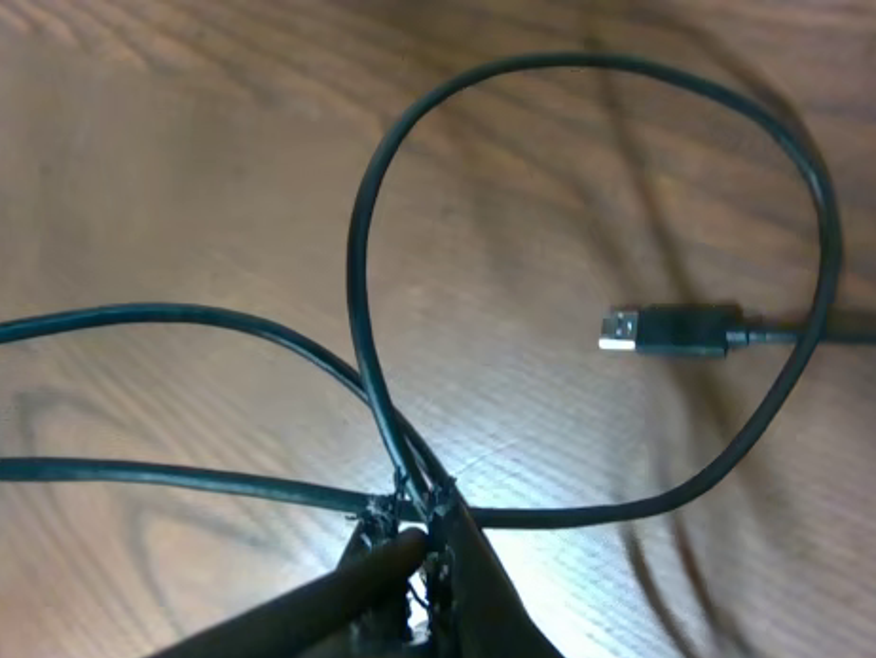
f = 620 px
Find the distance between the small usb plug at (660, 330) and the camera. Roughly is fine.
approximately 20 centimeters
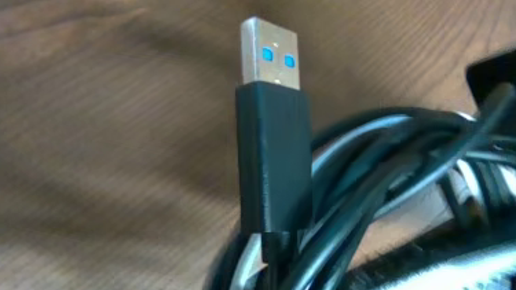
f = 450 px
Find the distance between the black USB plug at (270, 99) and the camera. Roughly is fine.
approximately 10 centimeters
